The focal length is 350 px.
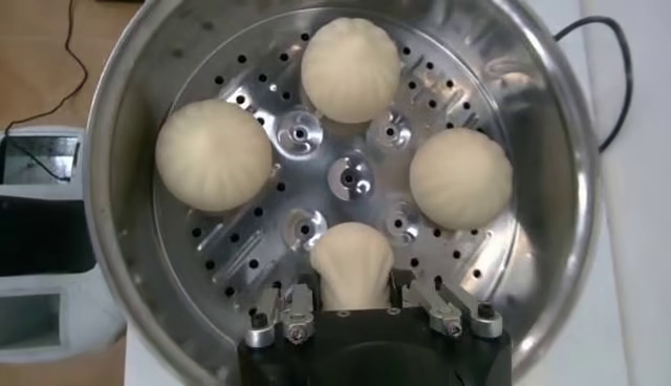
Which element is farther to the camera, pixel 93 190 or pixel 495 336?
pixel 93 190

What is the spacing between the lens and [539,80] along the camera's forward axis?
0.228 meters

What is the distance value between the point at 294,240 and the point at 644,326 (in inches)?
17.58

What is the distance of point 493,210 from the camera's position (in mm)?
234

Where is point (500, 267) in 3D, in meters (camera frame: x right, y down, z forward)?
(0.121, 0.051, 0.257)

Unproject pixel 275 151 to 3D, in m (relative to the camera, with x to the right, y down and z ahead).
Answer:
(-0.047, -0.036, 0.258)

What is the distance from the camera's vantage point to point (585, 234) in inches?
8.11

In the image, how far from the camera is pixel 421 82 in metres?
0.274

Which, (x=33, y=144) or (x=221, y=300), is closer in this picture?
(x=221, y=300)

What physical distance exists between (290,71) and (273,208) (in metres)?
0.107

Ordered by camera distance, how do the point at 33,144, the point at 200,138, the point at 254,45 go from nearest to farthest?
the point at 200,138 < the point at 254,45 < the point at 33,144

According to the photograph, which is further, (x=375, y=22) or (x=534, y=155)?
(x=375, y=22)

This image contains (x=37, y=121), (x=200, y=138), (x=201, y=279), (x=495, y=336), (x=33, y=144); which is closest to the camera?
(x=495, y=336)

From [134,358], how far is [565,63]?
0.459 metres

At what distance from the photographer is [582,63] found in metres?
0.481

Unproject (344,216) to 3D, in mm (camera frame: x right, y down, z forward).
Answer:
(4, 12, 256)

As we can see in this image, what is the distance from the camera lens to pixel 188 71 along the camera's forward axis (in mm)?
246

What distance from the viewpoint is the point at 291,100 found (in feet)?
0.871

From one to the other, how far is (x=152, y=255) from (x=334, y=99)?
158 mm

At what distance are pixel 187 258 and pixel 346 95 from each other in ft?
0.513

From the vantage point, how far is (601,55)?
460 millimetres

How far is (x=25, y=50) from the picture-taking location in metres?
1.098

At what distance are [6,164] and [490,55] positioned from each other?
1.108 m
